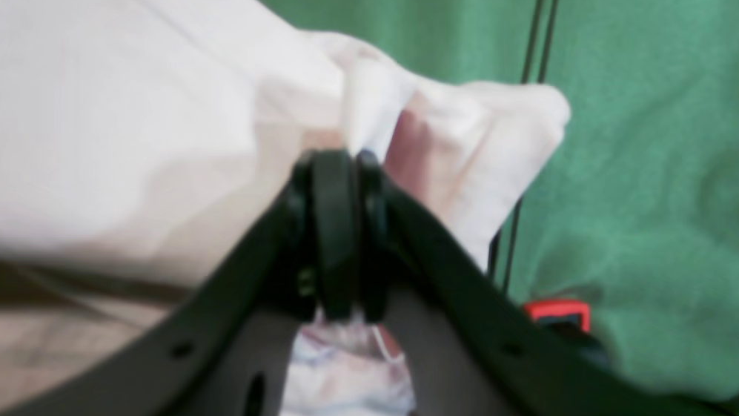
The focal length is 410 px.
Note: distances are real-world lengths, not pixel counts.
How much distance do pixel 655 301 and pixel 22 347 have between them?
0.264m

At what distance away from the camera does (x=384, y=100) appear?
0.113m

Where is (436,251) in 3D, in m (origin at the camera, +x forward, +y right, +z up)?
(0.079, 0.013, -0.008)

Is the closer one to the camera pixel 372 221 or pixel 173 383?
pixel 173 383

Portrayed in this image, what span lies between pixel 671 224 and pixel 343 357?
0.166 m

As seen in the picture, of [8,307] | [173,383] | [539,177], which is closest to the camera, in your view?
[173,383]

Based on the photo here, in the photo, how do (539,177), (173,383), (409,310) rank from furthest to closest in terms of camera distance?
(539,177)
(409,310)
(173,383)

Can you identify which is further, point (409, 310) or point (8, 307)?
point (8, 307)

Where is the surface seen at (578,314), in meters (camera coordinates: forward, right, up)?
(0.182, 0.091, -0.047)

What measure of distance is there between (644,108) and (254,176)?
0.175 metres

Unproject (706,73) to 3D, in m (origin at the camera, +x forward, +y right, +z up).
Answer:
(0.196, 0.157, 0.063)

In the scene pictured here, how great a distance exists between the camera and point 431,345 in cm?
7.4

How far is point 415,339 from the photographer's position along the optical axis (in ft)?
0.270

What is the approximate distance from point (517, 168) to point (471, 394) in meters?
0.072

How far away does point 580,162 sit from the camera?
0.183m

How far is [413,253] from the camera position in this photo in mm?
81

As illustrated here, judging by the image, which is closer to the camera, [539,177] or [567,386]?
[567,386]

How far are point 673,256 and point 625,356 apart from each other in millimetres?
52

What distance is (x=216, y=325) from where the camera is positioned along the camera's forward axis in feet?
0.204

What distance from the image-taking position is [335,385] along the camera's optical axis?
0.489ft

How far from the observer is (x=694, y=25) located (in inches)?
7.60

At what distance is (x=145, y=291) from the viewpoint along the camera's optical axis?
0.139 meters

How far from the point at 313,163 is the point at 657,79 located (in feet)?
0.579
